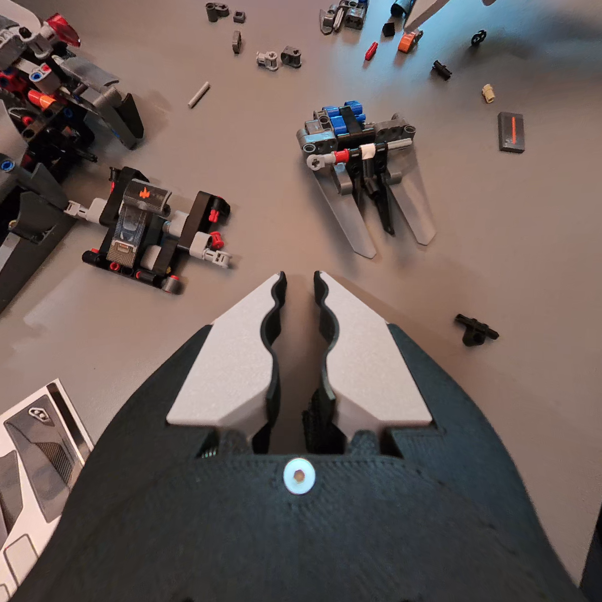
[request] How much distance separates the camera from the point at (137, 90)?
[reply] About 18.5 cm.
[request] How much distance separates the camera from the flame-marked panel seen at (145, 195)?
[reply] About 13.9 cm.
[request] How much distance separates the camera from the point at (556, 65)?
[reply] About 20.1 cm.
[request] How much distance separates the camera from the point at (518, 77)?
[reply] About 19.7 cm.
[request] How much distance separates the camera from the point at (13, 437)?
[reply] About 13.1 cm.
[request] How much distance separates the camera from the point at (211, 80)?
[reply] About 19.0 cm.
